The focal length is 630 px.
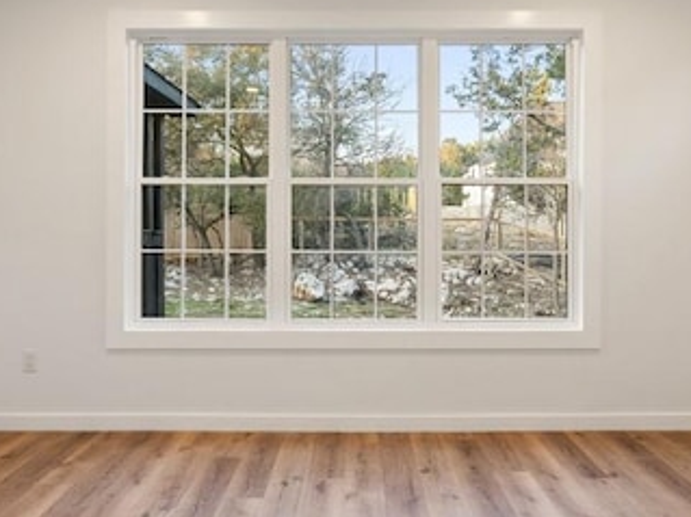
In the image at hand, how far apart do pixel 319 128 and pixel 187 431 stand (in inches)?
74.7

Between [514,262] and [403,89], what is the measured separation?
1226mm

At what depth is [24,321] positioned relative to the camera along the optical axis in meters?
3.69

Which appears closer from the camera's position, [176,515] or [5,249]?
[176,515]

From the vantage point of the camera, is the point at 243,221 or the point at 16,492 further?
the point at 243,221

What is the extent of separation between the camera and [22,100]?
3625 millimetres

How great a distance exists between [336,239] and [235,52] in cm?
126

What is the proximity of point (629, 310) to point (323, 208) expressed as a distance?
1862mm

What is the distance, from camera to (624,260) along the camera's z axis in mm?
3574

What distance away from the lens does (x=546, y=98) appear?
12.1 ft

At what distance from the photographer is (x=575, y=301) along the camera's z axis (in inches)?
145

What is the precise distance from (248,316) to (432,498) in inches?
61.6

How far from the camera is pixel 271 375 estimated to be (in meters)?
3.67

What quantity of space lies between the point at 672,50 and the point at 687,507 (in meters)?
2.44

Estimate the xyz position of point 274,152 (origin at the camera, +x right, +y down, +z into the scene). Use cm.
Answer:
(-42, -63, 371)

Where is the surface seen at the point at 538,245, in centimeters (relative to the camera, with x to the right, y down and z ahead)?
(116, -9, 373)

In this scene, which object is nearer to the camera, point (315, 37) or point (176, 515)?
point (176, 515)

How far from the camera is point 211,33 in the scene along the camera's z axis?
143 inches

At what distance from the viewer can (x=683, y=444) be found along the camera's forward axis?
134 inches

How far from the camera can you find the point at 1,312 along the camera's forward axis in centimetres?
370

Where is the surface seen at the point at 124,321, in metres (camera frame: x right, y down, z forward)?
(-1.25, 0.35, 3.68)
